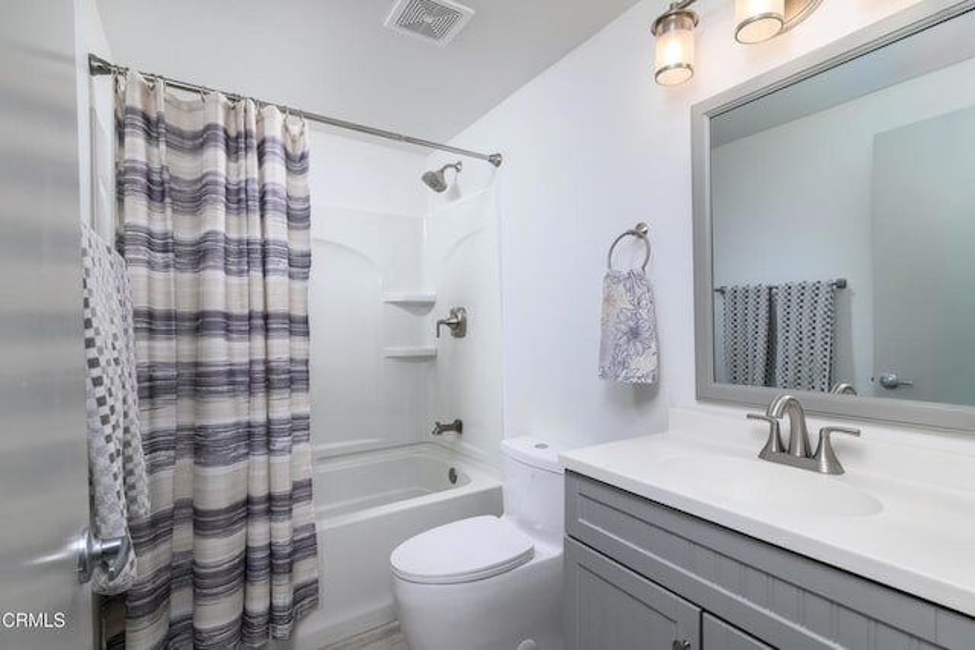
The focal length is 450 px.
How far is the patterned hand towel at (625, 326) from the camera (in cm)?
151.9
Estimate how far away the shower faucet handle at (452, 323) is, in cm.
267.8
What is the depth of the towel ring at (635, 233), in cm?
159.2
